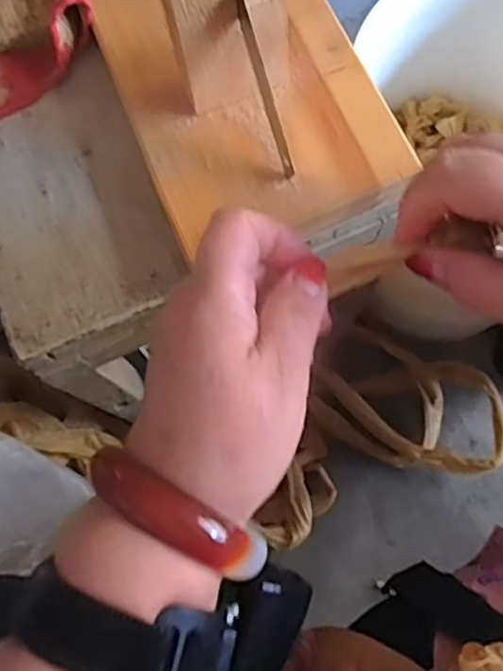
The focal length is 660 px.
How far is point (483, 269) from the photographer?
9.70 inches

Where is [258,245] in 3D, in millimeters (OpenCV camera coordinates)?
(3, -36, 259)

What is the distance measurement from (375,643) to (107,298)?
0.232 meters

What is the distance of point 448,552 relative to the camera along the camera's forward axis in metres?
0.778

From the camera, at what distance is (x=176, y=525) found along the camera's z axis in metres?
0.230

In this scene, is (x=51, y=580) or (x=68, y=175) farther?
(x=68, y=175)

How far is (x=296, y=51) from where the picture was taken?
37.4cm

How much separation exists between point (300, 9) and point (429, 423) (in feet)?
1.775

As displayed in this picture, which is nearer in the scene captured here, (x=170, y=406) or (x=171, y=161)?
(x=170, y=406)

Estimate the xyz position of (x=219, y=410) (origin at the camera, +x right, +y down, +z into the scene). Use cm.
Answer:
(-1.0, 2.4, 22.6)

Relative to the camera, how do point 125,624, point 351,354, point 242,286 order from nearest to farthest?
point 125,624
point 242,286
point 351,354

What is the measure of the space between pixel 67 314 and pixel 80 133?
4.55 inches

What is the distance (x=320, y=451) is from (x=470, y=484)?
180 millimetres

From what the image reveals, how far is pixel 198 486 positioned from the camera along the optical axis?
0.748ft

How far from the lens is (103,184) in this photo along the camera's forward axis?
38.8cm

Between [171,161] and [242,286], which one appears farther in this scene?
[171,161]

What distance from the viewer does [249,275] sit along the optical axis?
0.827 feet

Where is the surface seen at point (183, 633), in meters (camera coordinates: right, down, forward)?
(-0.021, 0.093, 0.227)

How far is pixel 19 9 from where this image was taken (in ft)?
1.320

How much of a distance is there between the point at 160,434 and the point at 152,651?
6.5 centimetres

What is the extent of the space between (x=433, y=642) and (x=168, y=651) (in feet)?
0.567

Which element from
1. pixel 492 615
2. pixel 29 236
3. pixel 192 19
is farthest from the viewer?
pixel 29 236

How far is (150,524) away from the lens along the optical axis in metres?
0.228
